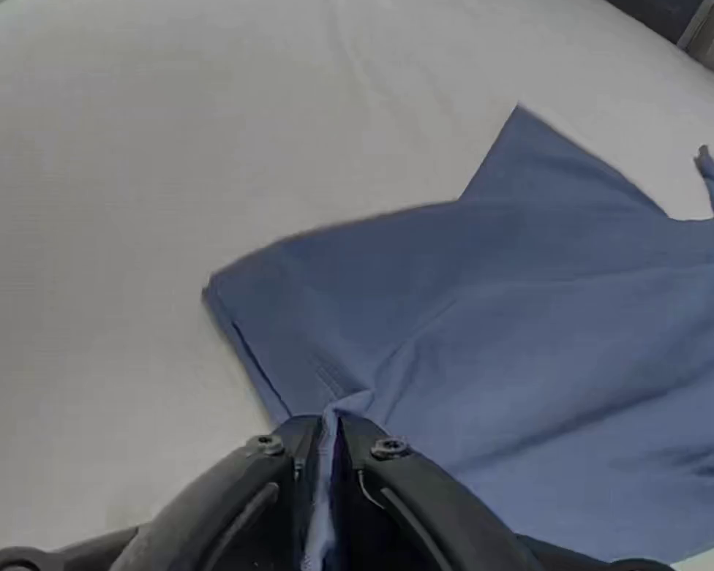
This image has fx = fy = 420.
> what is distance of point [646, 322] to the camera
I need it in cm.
20.0 cm
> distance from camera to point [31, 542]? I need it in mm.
93 mm
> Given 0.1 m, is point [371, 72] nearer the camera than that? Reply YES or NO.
NO
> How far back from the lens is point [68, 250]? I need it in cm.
15.1 cm
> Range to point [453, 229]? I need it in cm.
20.3 cm
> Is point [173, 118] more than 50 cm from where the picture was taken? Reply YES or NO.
NO
